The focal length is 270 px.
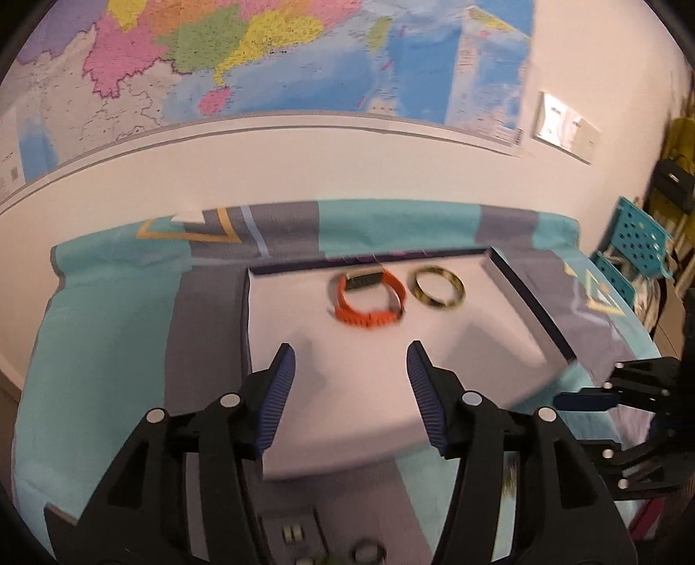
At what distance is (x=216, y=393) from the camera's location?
17.6cm

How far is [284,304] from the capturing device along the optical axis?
24.8cm

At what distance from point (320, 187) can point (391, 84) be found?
0.15m

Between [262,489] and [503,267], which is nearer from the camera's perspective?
[262,489]

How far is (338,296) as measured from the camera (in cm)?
24.4

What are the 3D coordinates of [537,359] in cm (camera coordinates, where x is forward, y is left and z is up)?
(22.6, -20.0, -8.4)

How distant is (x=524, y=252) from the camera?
0.38 m

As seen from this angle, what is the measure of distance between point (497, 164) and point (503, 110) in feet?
0.29

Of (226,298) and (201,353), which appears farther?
(226,298)

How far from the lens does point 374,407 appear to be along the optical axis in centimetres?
18.5

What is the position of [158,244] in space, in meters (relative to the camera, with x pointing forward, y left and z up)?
(0.273, 0.243, 0.046)

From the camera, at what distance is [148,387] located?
0.540 feet

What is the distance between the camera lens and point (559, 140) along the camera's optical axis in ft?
1.06

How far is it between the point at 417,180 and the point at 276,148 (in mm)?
189

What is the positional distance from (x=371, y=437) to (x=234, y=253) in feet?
0.87

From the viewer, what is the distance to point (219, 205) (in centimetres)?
29.1

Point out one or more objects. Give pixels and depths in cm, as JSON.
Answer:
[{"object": "wall", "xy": [347, 165], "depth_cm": 30.4}]

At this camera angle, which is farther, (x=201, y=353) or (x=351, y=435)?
(x=201, y=353)
